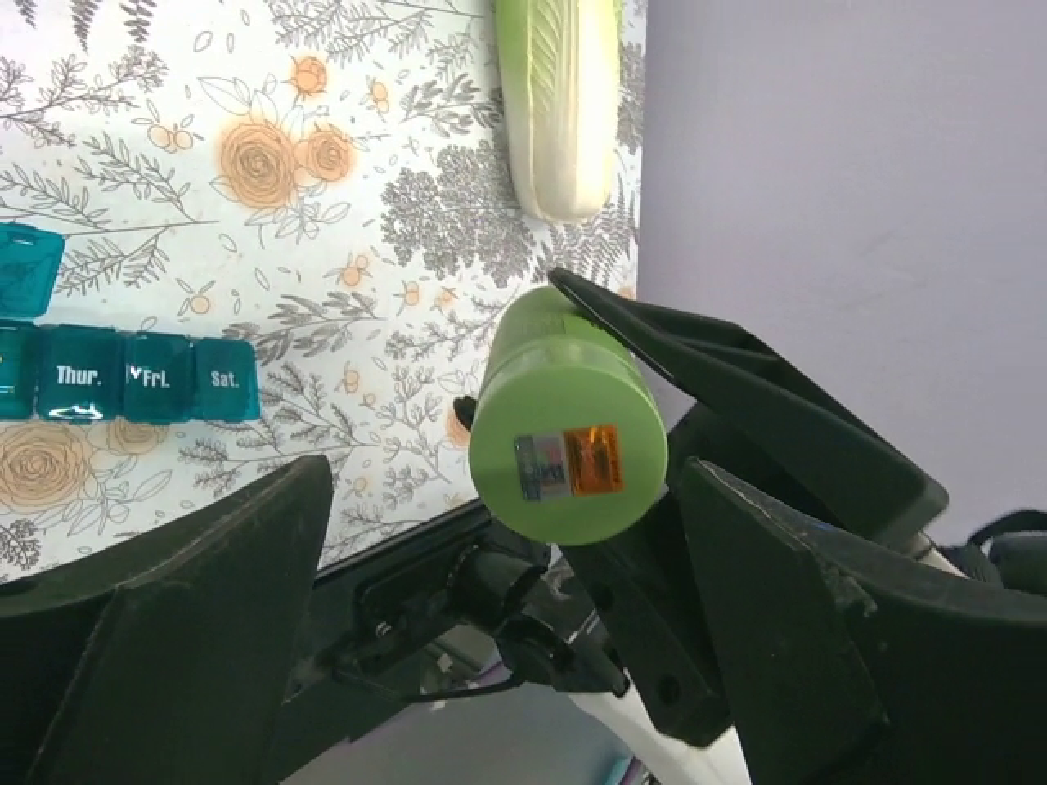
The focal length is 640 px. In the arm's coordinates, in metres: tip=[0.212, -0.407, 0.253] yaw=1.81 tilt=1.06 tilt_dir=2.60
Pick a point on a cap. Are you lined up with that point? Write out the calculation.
Cap: at (565, 442)
Spot straight below the gripper: (466, 465)
Error right in the picture ≈ 0.016 m
Error up in the picture ≈ 0.005 m
Picture right, in the arm's axes = (cos(yaw), sin(yaw)) = (cos(1.81), sin(1.81)) = (-0.237, 0.972)
Picture up, in the arm's axes = (-sin(yaw), cos(yaw)) = (-0.972, -0.237)
Move = error right · picture right + error up · picture up = 0.016 · (-0.237, 0.972) + 0.005 · (-0.972, -0.237) = (-0.009, 0.014) m
New position = tip + move = (0.212, -0.407) + (-0.009, 0.014) = (0.203, -0.393) m
Length of the move = √((-0.009)² + 0.014²) = 0.017 m
Lined up (within 0.02 m)? 0.017 < 0.02, so yes
